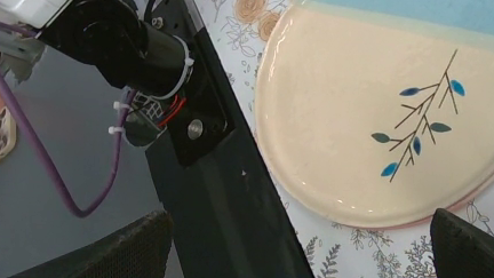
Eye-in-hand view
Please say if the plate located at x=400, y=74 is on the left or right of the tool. Right.
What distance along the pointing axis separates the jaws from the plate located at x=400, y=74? 15.4 centimeters.
